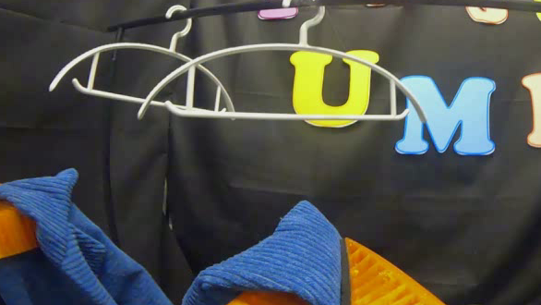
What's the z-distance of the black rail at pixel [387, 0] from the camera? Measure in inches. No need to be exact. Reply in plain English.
Maybe 11 inches.

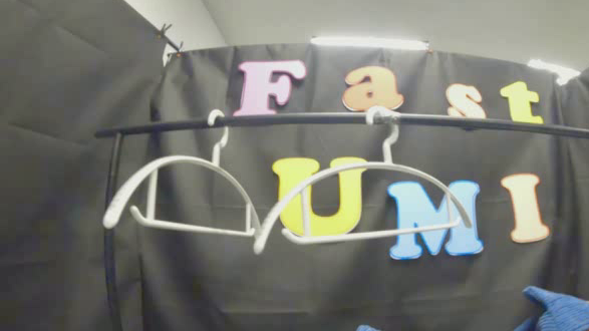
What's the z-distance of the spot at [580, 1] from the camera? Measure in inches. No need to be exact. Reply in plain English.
Maybe 49 inches.

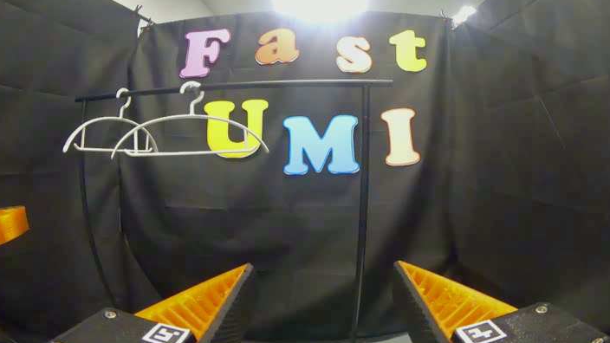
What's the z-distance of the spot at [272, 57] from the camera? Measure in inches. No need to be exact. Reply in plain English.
Maybe 50 inches.

